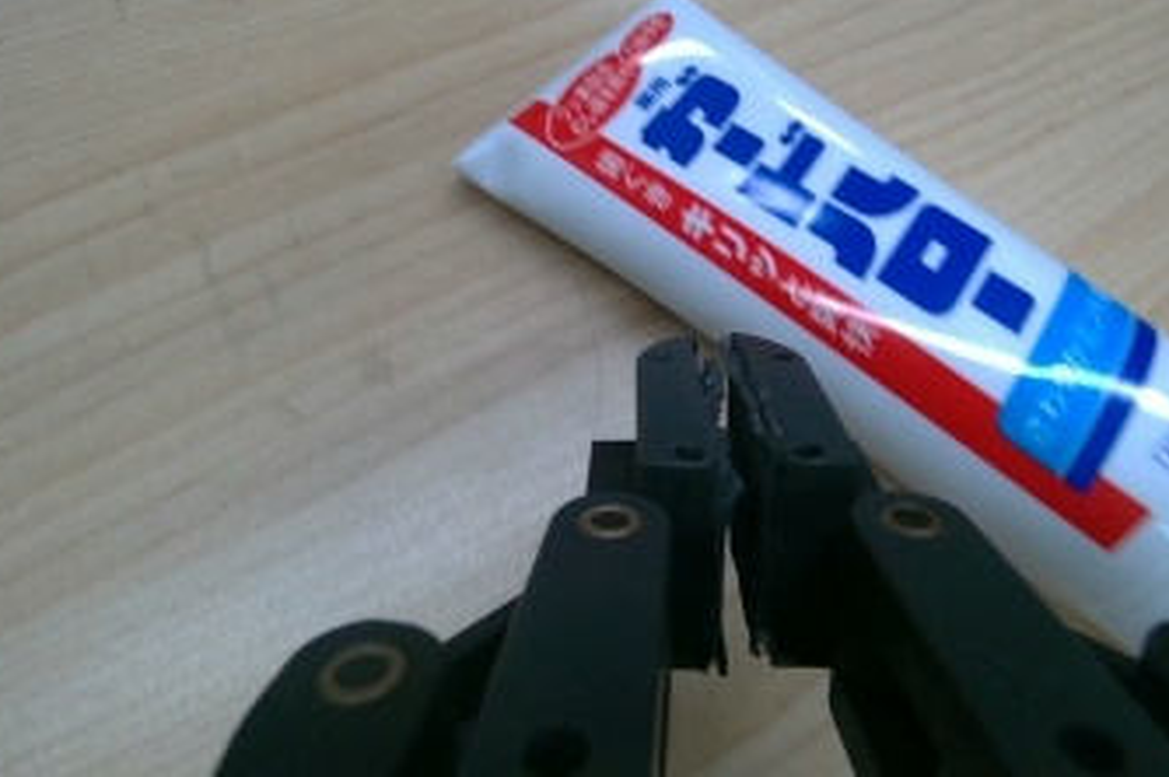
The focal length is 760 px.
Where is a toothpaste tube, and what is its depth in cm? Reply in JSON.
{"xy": [1160, 502], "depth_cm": 9.9}
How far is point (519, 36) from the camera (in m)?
0.16
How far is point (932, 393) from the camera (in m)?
0.11
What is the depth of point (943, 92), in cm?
16.5
